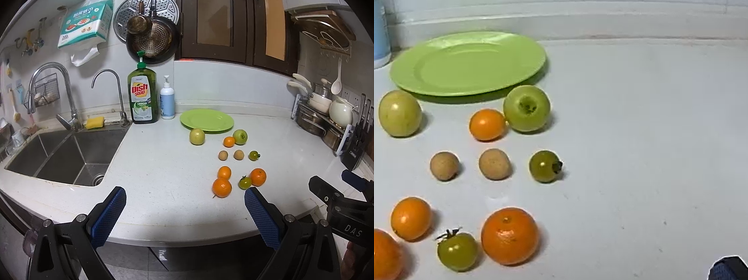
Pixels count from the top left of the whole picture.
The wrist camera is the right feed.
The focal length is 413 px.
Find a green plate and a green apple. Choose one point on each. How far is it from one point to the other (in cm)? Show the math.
Green plate: at (469, 65), depth ≈ 59.9 cm
Green apple: at (527, 108), depth ≈ 42.9 cm
Difference across the image ≈ 11.8 cm
Depth difference = 59.9 − 42.9 = 17.0 cm
Straight-line distance = √(difference across the image² + depth difference²) = √(11.8² + 17.0²) = 20.7 cm
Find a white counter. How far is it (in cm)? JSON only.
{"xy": [666, 185], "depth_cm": 36.8}
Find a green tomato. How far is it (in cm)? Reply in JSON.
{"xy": [546, 166], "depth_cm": 36.6}
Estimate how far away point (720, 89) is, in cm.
53.1
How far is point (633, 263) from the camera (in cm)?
29.5
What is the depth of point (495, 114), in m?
0.43
